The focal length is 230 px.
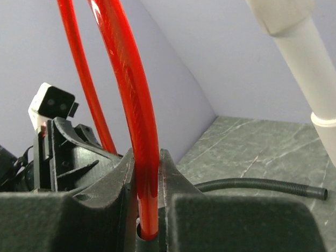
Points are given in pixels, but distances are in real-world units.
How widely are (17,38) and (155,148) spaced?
0.707 meters

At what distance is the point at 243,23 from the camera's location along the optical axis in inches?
22.58

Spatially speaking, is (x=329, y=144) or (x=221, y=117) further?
(x=221, y=117)

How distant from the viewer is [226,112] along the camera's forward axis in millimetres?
918

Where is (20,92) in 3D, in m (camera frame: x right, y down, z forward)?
(-0.418, -0.094, 0.639)

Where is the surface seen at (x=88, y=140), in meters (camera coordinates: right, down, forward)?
(-0.097, 0.018, 0.282)

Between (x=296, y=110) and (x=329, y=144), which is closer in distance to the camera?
(x=329, y=144)

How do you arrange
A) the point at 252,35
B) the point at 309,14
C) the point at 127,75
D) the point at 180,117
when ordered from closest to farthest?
the point at 127,75 → the point at 309,14 → the point at 252,35 → the point at 180,117

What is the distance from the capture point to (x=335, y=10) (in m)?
0.424

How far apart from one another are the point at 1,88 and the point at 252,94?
0.731 meters

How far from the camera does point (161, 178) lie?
0.096m

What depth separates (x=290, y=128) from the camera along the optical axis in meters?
0.674

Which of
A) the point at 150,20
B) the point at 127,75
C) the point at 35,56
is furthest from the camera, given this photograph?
the point at 150,20

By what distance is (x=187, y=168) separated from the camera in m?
0.818

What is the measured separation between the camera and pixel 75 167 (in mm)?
253

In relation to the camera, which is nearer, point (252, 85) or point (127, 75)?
point (127, 75)

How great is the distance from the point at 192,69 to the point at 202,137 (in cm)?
26.0

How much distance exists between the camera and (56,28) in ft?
2.191

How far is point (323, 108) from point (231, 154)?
0.574 metres

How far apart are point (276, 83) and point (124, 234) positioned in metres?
0.655

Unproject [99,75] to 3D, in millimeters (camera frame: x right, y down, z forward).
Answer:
(-220, -163, 736)

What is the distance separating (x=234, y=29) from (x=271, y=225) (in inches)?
25.68

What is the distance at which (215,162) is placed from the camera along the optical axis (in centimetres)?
75.7
